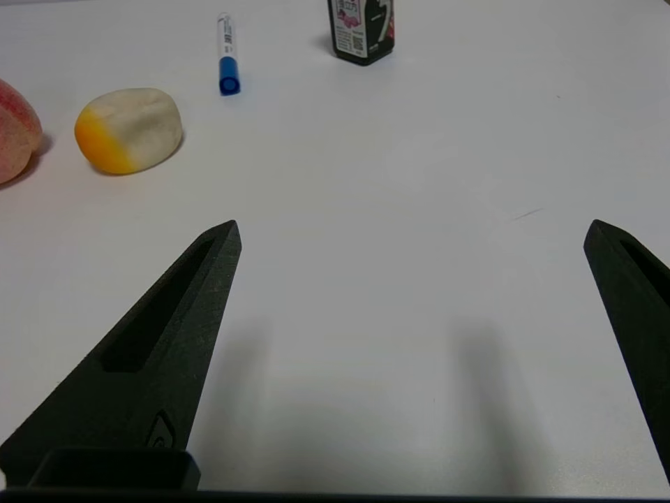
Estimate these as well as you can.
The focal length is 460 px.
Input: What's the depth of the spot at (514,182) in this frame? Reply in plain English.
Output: The photo places the spot at (514,182) at a depth of 28.6cm.
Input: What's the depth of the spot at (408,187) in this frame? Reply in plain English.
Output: The photo places the spot at (408,187) at a depth of 29.3cm.
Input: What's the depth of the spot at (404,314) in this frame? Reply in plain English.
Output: The photo places the spot at (404,314) at a depth of 22.4cm.
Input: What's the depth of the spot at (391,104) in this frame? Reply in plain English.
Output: The photo places the spot at (391,104) at a depth of 36.8cm.
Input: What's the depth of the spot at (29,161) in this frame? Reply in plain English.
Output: The photo places the spot at (29,161) at a depth of 35.1cm.
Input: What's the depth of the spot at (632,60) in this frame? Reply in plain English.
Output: The photo places the spot at (632,60) at a depth of 38.9cm.
